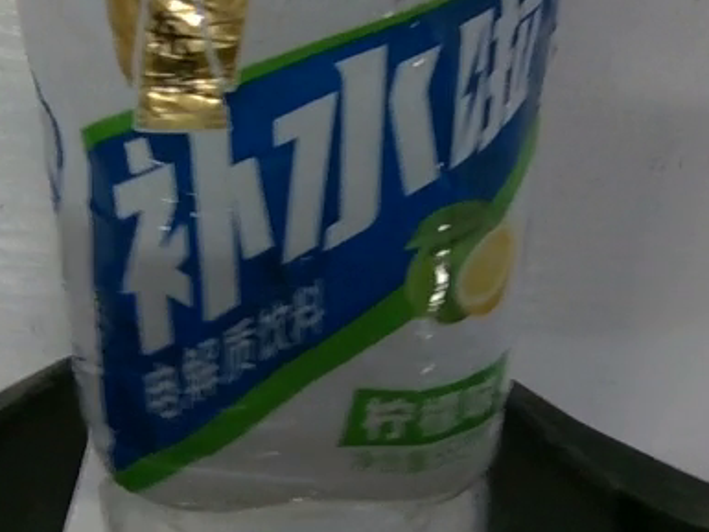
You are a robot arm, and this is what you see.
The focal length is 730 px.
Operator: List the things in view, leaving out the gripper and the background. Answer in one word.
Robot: Bottle
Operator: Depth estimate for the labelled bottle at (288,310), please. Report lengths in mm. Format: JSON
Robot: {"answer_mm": 83}
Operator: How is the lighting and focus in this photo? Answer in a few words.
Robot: Dim and slightly blurry.
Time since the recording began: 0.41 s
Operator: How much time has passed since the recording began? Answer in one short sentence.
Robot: 0.41 s have passed since the recording began.
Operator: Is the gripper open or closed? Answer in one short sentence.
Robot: The gripper is open, with its two dark jaws spread apart.
